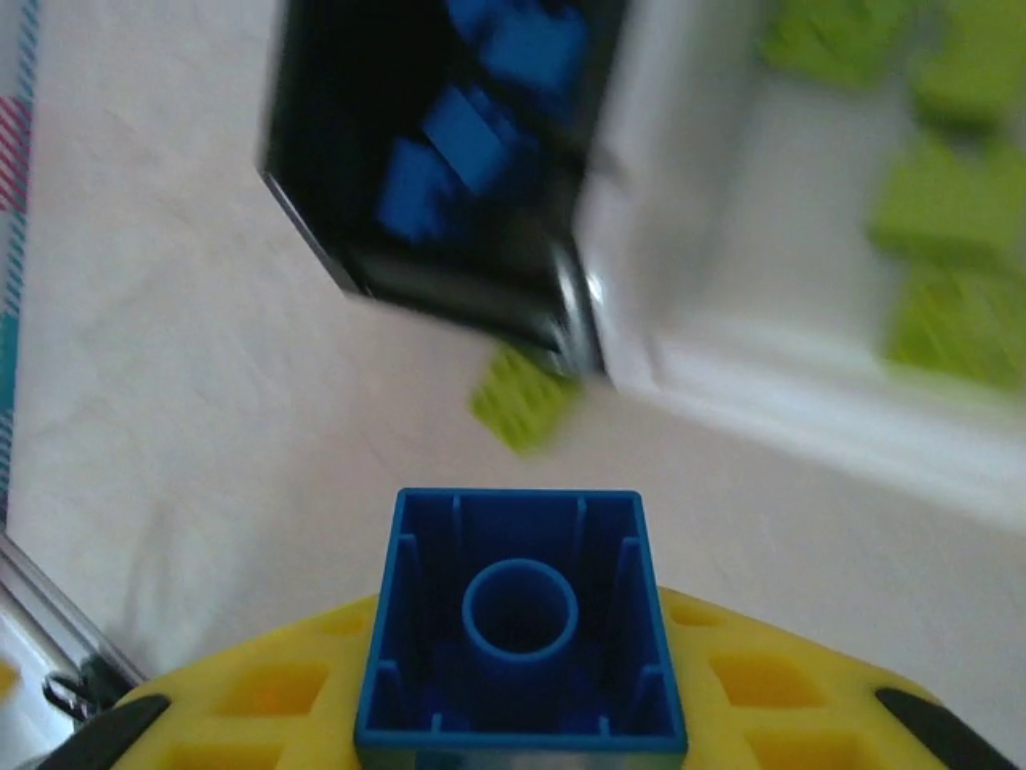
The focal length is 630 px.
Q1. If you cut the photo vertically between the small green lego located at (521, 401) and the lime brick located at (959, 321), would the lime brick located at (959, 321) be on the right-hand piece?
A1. Yes.

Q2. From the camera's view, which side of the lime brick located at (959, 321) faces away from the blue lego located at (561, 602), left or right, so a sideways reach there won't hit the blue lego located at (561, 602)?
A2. Right.

